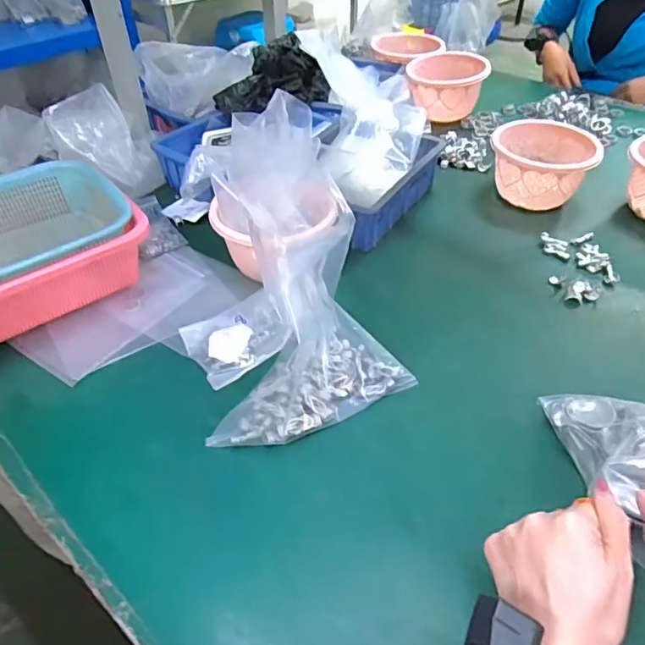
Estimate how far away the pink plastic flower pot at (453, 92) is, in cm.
98.3
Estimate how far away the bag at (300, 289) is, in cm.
56.2
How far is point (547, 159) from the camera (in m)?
0.736
